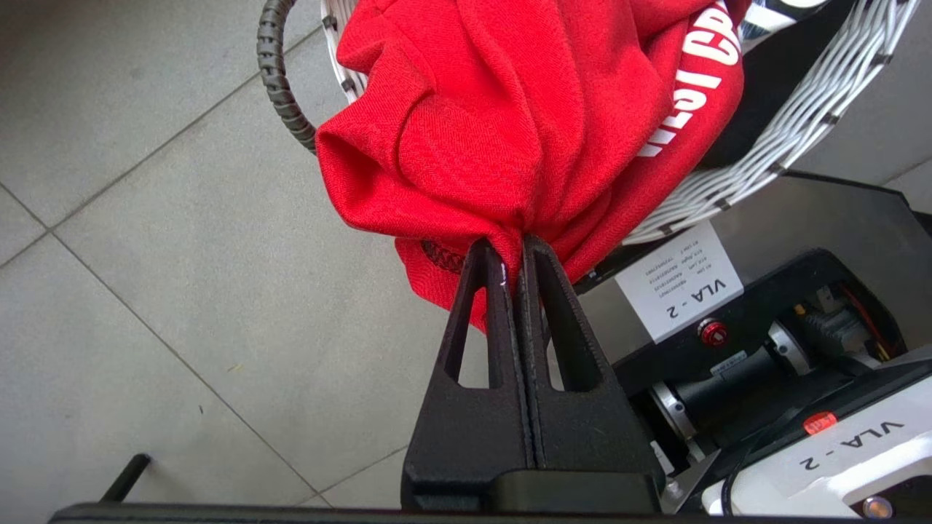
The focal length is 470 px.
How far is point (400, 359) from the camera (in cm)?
81.6
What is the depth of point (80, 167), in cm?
66.4
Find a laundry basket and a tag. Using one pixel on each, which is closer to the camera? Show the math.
Laundry basket: at (855, 57), depth ~ 30.6 cm
Tag: at (681, 281), depth ~ 49.5 cm
Depths: 30.6 < 49.5
Answer: laundry basket
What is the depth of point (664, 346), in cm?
52.0
